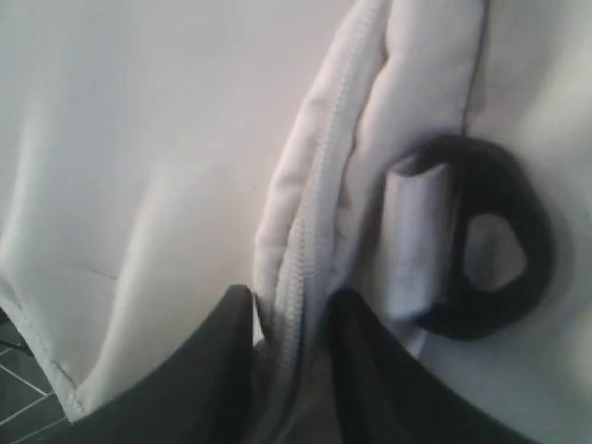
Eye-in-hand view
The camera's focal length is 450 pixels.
Find out if the point at <247, 314> is farther than 21 cm from the camera
(Y/N)
Answer:
N
What's the depth to the point at <202, 420>? Answer in centimetres.
Answer:
6.3
From the camera's point of view, is the point at <341, 314> more than 24 cm away? (Y/N)
Answer:
N
Camera-to-point at <237, 329> range? Answer in centimetres.
Answer:
9.3
The point at <240, 411> or the point at <113, 421>, farther from camera?
Answer:
point at <240, 411>
please estimate depth for the point at <200, 331>
Answer in centimetres.
Answer:
9.1
